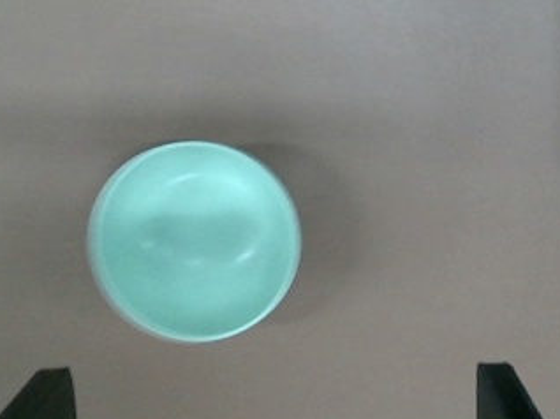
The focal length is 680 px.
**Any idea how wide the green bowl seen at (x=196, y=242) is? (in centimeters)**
14.2 centimeters.

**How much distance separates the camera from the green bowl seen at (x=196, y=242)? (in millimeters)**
488 millimeters.

